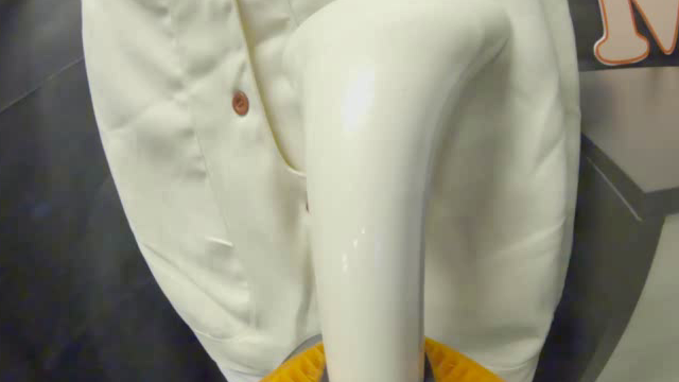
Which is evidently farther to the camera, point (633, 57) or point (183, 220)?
point (633, 57)

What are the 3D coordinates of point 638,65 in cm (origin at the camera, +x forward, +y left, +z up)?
(37.7, -47.9, 25.2)

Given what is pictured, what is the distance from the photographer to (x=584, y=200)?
0.561 ft

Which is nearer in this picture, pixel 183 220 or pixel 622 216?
pixel 622 216

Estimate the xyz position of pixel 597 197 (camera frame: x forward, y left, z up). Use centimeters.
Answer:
(15.3, -14.0, -0.3)

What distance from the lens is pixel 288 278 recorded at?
0.23 m

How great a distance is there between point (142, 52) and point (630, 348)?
44.5 centimetres

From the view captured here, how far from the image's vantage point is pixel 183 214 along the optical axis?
0.26m

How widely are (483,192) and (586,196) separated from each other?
0.237 feet

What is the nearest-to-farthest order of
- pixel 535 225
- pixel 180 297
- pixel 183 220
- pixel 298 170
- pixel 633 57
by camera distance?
1. pixel 535 225
2. pixel 298 170
3. pixel 183 220
4. pixel 180 297
5. pixel 633 57

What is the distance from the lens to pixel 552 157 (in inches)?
5.84

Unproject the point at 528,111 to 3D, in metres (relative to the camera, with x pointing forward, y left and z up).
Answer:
(0.146, -0.090, 0.045)

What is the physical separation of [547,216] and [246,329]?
255mm

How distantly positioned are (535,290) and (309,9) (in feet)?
0.72

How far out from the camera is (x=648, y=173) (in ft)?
0.38

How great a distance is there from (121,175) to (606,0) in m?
0.69

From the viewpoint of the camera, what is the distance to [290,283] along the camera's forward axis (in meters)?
0.23

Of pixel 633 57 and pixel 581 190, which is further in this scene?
pixel 633 57

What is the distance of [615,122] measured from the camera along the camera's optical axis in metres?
0.18

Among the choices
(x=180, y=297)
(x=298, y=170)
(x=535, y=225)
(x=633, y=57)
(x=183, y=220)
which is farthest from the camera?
(x=633, y=57)

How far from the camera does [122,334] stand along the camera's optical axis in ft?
1.39

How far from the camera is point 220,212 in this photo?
23.9cm

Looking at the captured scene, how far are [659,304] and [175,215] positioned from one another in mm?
356
